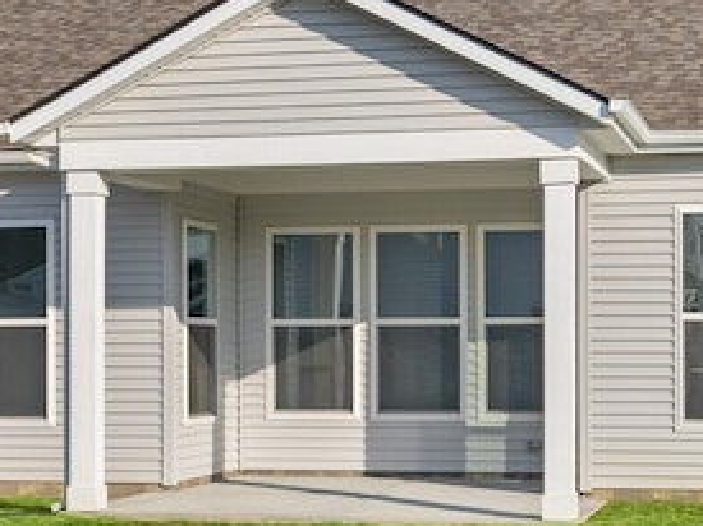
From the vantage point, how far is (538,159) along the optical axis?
12.6 meters

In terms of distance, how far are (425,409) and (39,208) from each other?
377cm

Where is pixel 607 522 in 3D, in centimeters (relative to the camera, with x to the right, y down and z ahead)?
(180, 182, 1259)

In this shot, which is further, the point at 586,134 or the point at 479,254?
the point at 479,254

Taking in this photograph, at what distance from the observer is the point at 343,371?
52.3 feet

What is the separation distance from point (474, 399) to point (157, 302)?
2.88m

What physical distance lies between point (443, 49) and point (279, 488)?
4.21 metres

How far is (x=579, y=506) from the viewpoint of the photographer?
12845mm

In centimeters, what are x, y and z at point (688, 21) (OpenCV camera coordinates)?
(293, -210, 1568)

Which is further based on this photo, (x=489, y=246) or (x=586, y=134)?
(x=489, y=246)

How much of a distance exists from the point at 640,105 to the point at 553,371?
2798 millimetres

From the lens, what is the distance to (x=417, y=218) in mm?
15810

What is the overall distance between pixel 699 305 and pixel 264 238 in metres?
4.12

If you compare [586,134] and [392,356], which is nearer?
[586,134]

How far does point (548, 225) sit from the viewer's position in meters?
12.7

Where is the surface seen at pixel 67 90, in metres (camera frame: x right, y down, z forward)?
(-2.09, -1.27, 13.24)

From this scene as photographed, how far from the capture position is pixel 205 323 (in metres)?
15.6

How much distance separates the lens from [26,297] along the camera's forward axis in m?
15.2

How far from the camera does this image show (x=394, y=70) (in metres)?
12.8

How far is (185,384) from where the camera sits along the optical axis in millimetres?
15173

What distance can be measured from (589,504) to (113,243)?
4.60 meters
